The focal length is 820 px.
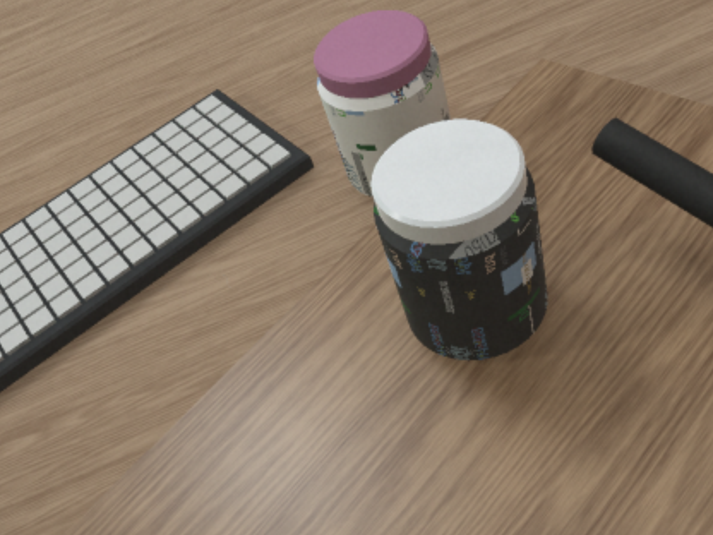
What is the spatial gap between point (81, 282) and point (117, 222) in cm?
5.3

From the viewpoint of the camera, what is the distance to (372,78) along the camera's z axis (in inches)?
18.03

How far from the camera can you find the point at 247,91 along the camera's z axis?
0.655 metres

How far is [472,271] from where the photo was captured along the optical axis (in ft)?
1.237

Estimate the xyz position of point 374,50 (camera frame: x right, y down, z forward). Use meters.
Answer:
(0.010, -0.125, 0.473)

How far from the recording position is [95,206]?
1.901ft

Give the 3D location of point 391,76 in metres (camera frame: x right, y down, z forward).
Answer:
(0.020, -0.107, 0.459)

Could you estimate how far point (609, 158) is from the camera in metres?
0.421

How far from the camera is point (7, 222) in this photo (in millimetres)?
622

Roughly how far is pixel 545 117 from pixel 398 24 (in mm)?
127

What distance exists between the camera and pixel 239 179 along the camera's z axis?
559 mm

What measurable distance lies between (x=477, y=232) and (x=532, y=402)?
0.103 m

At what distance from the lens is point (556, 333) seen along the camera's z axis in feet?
1.430
